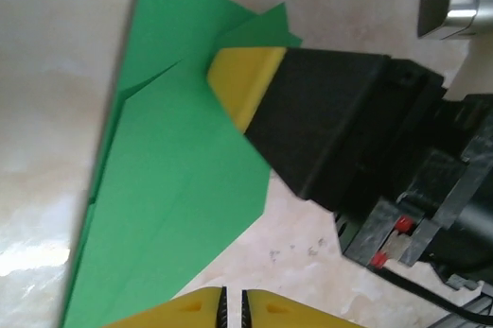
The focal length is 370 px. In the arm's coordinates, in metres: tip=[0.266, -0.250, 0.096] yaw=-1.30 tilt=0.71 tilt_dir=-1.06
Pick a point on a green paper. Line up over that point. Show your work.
Green paper: pixel (184, 186)
Where the gripper would land: (108, 207)
Gap right in the image ≈ 0.037 m
Gap up in the image ≈ 0.001 m
Image right, in the arm's axes = (cos(yaw), sin(yaw)) = (cos(-1.30), sin(-1.30)) = (0.267, -0.964)
Image up, in the arm's axes = (-sin(yaw), cos(yaw)) = (0.964, 0.267)
Move = gap right × image right + gap up × image up = 0.037 × (0.267, -0.964) + 0.001 × (0.964, 0.267) = (0.011, -0.035) m
New position = tip + move = (0.266, -0.250) + (0.011, -0.035) = (0.277, -0.285) m
Length of the move = √(0.011² + (-0.035)²) = 0.037 m
Lined up before moving (within 0.02 m)? 0.037 ≥ 0.02, so no
